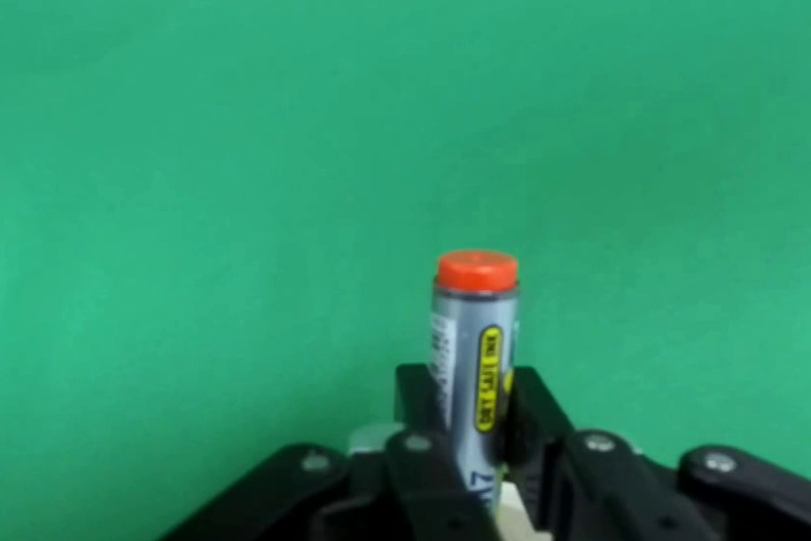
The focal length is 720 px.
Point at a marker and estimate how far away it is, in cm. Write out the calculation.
Position in the image: (475, 280)
Opposite edges: (431, 374), (511, 380)
Span in pixels = √((511 − 431)² + (380 − 374)²) = 80 px
Real span ≈ 1.7 cm
Depth = focal length × real span / span in pixels = 720 × 1.7 / 80 = 15.3 cm
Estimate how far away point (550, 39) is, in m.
0.341
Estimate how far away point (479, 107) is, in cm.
33.5
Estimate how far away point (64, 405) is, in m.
0.312
